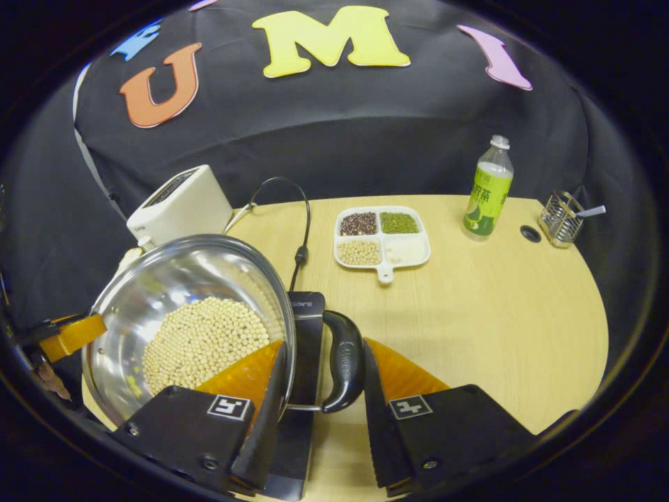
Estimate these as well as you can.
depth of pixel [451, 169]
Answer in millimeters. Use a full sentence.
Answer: Relative to the camera, pixel [451, 169] sits at a depth of 531 millimeters.
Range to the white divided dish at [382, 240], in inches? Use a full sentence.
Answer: In this image, the depth of the white divided dish at [382, 240] is roughly 14.5 inches.
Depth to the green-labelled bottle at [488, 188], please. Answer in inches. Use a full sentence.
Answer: In camera coordinates, the green-labelled bottle at [488, 188] has a depth of 11.1 inches.
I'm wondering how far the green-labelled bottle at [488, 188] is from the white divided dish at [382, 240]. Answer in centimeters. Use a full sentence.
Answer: The real-world distance between the white divided dish at [382, 240] and the green-labelled bottle at [488, 188] is approximately 20.9 centimeters.
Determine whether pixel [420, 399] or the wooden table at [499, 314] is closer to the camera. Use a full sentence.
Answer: Of the two, pixel [420, 399] and the wooden table at [499, 314], the one nearest the camera is pixel [420, 399].
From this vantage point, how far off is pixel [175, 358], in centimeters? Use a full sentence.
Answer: The distance between the lens and pixel [175, 358] is 15.6 centimeters.
